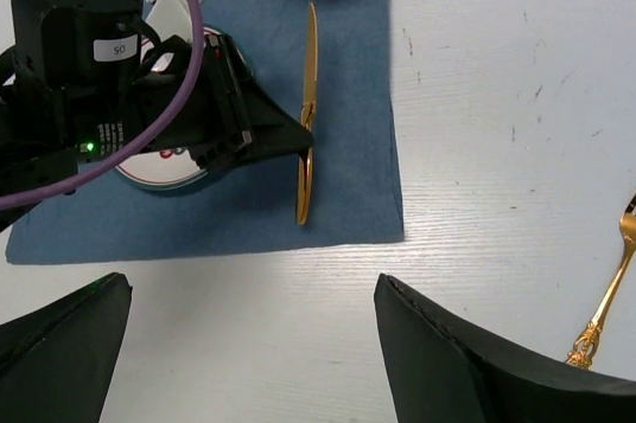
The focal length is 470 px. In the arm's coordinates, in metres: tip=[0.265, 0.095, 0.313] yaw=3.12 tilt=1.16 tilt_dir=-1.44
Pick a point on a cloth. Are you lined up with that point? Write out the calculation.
Cloth: pixel (113, 220)
Where the gripper would land if lowered vertically: (376, 328)
Error right in the picture ≈ -0.294 m
Error up in the picture ≈ 0.126 m
Picture right, in the arm's axes = (cos(yaw), sin(yaw)) = (cos(3.12), sin(3.12)) = (-1.000, 0.022)
Picture up, in the arm's axes = (-sin(yaw), cos(yaw)) = (-0.022, -1.000)
Move = error right × picture right + error up × picture up = -0.294 × (-1.000, 0.022) + 0.126 × (-0.022, -1.000) = (0.291, -0.132) m
New position = tip + move = (0.265, 0.095) + (0.291, -0.132) = (0.556, -0.037) m
Distance to move = √(0.291² + (-0.132)²) = 0.320 m
Lined up (within 0.02 m)? 0.320 ≥ 0.02, so no
